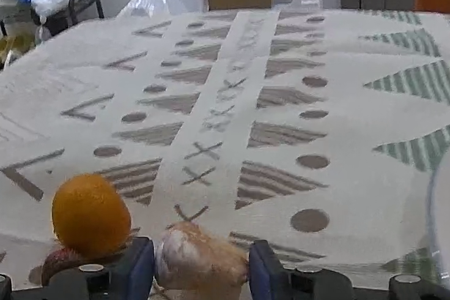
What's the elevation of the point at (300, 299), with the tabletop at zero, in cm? ~7.8 centimeters
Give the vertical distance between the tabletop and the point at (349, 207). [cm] ~0.0 centimeters
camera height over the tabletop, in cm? ~16.1 centimeters
